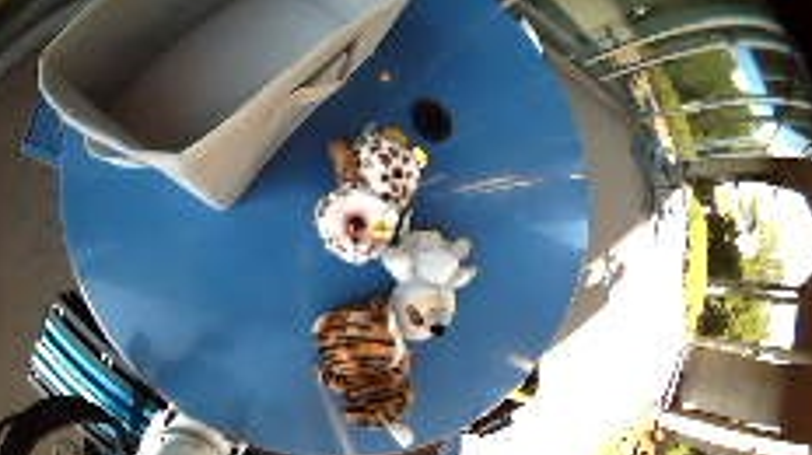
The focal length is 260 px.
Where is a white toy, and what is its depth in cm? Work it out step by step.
Pixel: (425, 264)
Edges: (423, 233), (440, 333)
Span in the image = √((440 - 423)² + (333 - 233)²) = 101 px
Physical span ≈ 13.2 cm
Depth = focal length · physical span / span in the image = 260 · 13.2 / 101 = 34.0 cm
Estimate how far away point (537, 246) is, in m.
0.500
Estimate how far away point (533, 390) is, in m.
1.199
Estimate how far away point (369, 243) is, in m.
0.288
